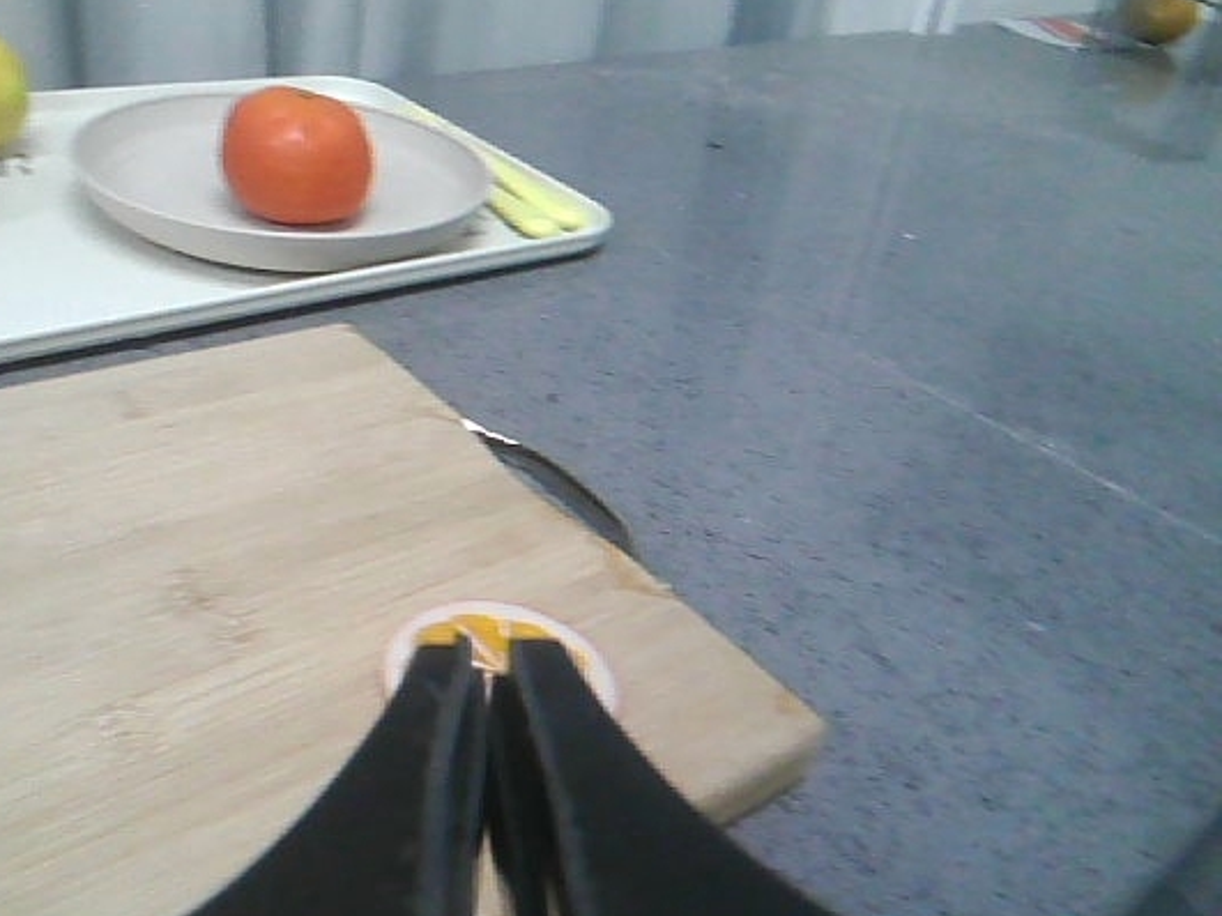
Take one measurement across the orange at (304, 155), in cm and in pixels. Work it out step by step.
Actual size ≈ 6.8 cm
Edges: (222, 155), (371, 155)
Apparent size = 371 − 222 = 149 px
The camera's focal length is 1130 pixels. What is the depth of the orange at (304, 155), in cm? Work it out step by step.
Distance from the camera = focal length × actual size ÷ apparent size = 1130 × 6.8 ÷ 149 = 51.6 cm
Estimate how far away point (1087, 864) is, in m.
0.278
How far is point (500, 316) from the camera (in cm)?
50.1
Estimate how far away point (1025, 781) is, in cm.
30.0
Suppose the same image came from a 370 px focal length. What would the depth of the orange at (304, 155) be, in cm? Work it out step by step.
Distance from the camera = focal length × actual size ÷ apparent size = 370 × 6.8 ÷ 149 = 16.9 cm
